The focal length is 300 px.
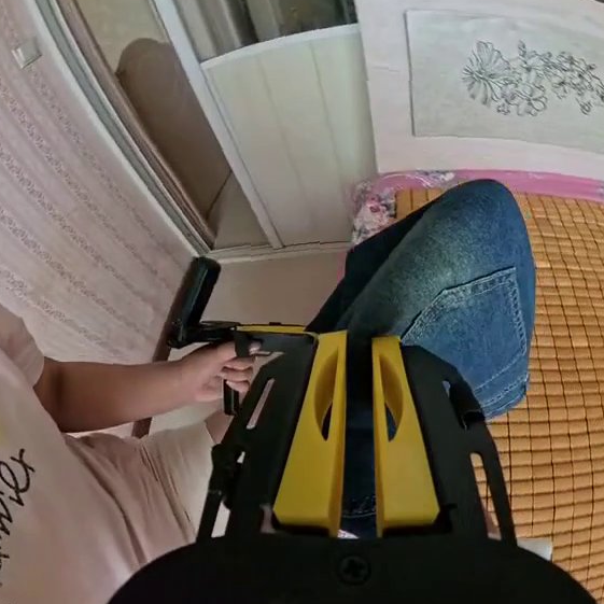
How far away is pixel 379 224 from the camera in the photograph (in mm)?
718

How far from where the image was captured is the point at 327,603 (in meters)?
0.034

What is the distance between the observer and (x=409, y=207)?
71.9cm

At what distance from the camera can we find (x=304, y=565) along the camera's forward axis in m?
0.041

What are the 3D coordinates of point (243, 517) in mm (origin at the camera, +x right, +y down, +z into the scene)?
(-15, 46, 55)

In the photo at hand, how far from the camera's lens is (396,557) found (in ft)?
0.128

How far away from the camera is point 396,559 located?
0.127ft

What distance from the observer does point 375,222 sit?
727 mm

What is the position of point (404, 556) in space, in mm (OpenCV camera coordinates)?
(16, 44, 39)

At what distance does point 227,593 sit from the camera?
0.121 ft

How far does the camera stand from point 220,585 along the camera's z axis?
38mm
